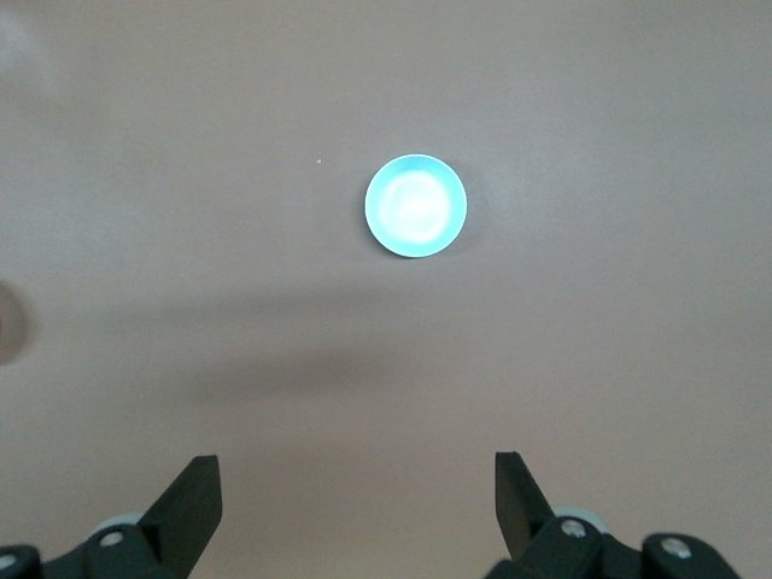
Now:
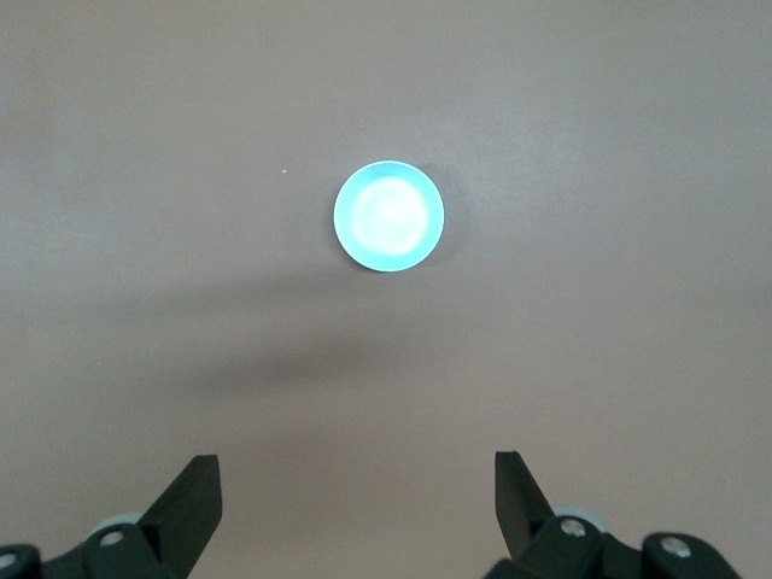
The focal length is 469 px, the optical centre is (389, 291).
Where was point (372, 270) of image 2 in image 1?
[397, 256]
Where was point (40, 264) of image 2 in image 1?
[87, 239]
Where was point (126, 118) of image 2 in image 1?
[175, 107]
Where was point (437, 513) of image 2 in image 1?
[447, 490]
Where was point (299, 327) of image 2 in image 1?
[325, 307]
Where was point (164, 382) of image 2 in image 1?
[196, 355]
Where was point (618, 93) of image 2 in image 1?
[631, 101]
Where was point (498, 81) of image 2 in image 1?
[521, 86]
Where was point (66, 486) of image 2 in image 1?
[98, 450]
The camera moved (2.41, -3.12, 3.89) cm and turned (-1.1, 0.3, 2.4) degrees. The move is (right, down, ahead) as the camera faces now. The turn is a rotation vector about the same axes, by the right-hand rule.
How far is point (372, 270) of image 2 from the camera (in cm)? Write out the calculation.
Same point in image 1: (397, 256)
Lens distortion: small
With the camera's turn undone = (397, 256) rotated by (1.1, -0.3, -2.4) degrees = (393, 247)
Parallax in y = 247 - 270 = -23 px
Pixels from centre = 247 - 291 = -44 px
Depth = (focal length × move down - pixels from centre × move ahead) / parallax = (469 × (-3.12) - (-44) × 3.89) / (-23) = (-1463.28 - (-171.16)) / (-23) = -1292.12 / (-23) = 56.2 cm
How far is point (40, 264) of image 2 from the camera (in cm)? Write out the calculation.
Same point in image 1: (87, 239)
Lens distortion: small
With the camera's turn undone = (87, 239) rotated by (1.1, -0.3, -2.4) degrees = (81, 243)
Parallax in x = 81 - 40 = 41 px
Pixels from centre = 81 - 389 = -308 px
Depth = (focal length × move right - pixels from centre × move ahead) / parallax = (469 × 2.41 - (-308) × 3.89) / 41 = (1130.29 - (-1198.12)) / 41 = 2328.41 / 41 = 56.8 cm
